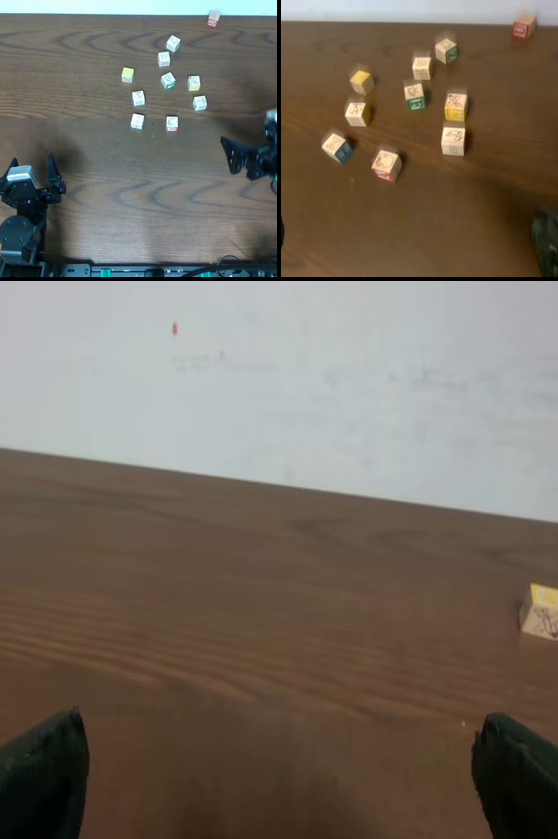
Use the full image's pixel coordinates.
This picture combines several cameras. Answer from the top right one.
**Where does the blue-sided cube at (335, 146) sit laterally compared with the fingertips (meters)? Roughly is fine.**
Around 0.10 m to the left.

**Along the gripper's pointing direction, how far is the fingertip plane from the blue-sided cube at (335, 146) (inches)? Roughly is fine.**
Approx. 10 in.

